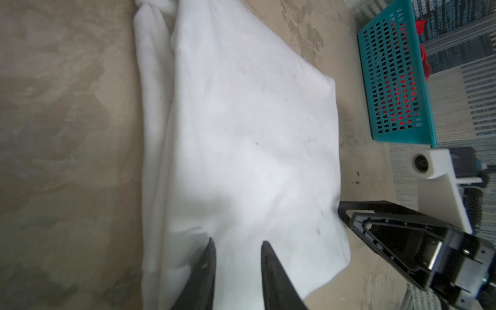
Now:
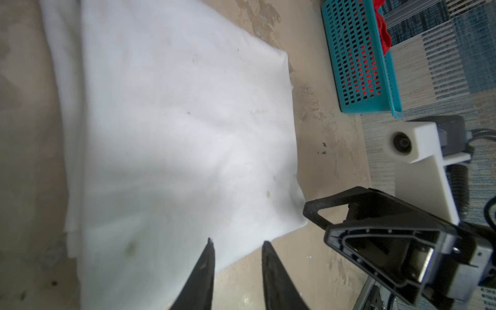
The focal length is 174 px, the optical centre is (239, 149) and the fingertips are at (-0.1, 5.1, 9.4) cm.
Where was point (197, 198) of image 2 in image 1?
[258, 235]
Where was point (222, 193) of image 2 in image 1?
[280, 230]
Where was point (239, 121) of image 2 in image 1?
[295, 151]
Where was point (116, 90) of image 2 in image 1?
[200, 119]
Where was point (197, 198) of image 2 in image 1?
[258, 234]
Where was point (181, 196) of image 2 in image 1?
[244, 233]
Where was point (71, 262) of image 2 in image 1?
[138, 299]
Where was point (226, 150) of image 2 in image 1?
[284, 182]
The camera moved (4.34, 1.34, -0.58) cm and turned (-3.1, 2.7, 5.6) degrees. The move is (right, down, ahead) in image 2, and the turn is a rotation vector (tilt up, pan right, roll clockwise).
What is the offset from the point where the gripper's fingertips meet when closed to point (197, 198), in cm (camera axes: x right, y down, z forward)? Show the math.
Same point in image 1: (258, 235)
Lens distortion: small
With the camera's turn undone = (258, 235) rotated by (3.1, -2.7, -5.6) degrees = (257, 221)
Shift in x = 257 - 197 = 60 px
Pixels from centre = 257 - 239 = 18 px
Depth = (focal length * move right - pixels from centre * move ahead) / shift = (174 * 4.34 - 18 * (-0.58)) / 60 = (755.16 - (-10.44)) / 60 = 765.6 / 60 = 12.8 cm
Right of the camera ≈ -3.0 cm
Down from the camera ≈ 3.4 cm
From the fingertips = (right, down, depth) - fingertips = (-3.0, 3.4, 12.8) - (-0.1, 5.1, 9.4) = (-2.9, -1.7, 3.4) cm
Is that point where the fingertips would close? no
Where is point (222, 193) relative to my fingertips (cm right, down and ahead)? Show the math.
Same point in image 1: (280, 230)
Lens distortion: small
With the camera's turn undone = (280, 230) rotated by (3.1, -2.7, -5.6) degrees = (278, 214)
Shift in x = 278 - 222 = 56 px
Pixels from centre = 278 - 239 = 39 px
Depth = (focal length * move right - pixels from centre * move ahead) / shift = (174 * 4.34 - 39 * (-0.58)) / 56 = (755.16 - (-22.62)) / 56 = 777.78 / 56 = 13.9 cm
Right of the camera ≈ -1.3 cm
Down from the camera ≈ 3.2 cm
From the fingertips = (right, down, depth) - fingertips = (-1.3, 3.2, 13.9) - (-0.1, 5.1, 9.4) = (-1.2, -1.9, 4.5) cm
Is that point where the fingertips would close? no
